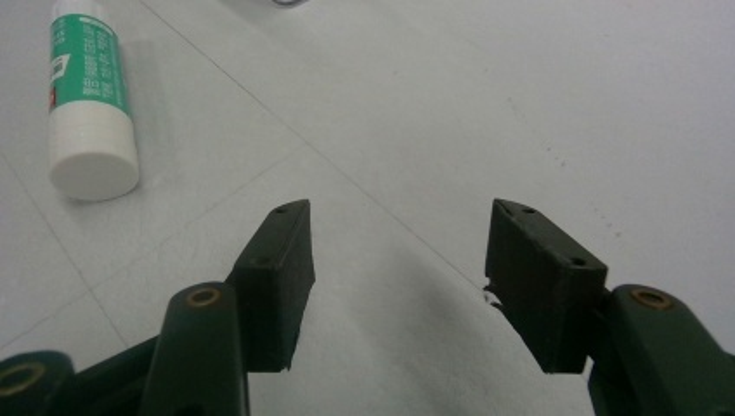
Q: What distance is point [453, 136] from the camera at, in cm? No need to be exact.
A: Approximately 17 centimetres.
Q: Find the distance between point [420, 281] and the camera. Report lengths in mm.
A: I'd estimate 129 millimetres.
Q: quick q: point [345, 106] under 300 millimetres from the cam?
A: yes
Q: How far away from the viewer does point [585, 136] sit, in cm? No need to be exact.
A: Around 17 centimetres.
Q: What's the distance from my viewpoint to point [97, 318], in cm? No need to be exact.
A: I'd say 12 centimetres.
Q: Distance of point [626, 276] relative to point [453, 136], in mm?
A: That's roughly 85 millimetres.
